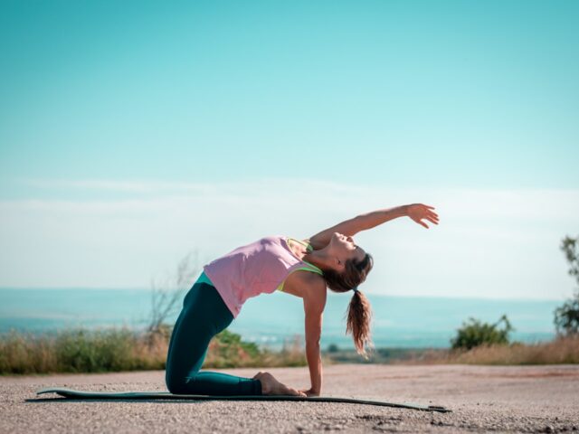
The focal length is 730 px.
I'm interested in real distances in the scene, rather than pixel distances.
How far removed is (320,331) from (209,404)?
0.94 meters

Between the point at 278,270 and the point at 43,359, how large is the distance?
738cm

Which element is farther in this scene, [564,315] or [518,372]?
[564,315]

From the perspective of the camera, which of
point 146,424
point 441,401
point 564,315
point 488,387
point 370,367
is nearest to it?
point 146,424

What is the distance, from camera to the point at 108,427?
14.2 ft

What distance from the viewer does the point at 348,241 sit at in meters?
5.58

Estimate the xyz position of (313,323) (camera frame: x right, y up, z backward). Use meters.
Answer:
(0.17, -0.77, -5.31)

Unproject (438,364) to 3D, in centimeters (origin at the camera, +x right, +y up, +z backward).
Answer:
(294, -293, -1442)

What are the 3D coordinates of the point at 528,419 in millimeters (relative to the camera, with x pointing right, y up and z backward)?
(1768, -1495, -5383)

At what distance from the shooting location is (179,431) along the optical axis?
4213 mm

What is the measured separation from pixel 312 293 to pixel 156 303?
9278mm

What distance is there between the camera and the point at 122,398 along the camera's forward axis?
18.2ft

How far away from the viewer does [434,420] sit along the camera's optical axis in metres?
4.93

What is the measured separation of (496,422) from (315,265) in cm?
172

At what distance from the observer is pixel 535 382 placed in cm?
1083

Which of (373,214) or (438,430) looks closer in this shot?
(438,430)

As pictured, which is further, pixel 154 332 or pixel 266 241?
pixel 154 332

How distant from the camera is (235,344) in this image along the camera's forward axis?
551 inches

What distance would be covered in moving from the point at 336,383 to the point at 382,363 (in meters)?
5.73

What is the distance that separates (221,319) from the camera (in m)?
5.36

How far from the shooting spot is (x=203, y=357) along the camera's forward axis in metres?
5.45

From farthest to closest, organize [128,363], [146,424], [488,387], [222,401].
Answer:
1. [128,363]
2. [488,387]
3. [222,401]
4. [146,424]

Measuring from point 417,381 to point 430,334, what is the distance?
5800cm
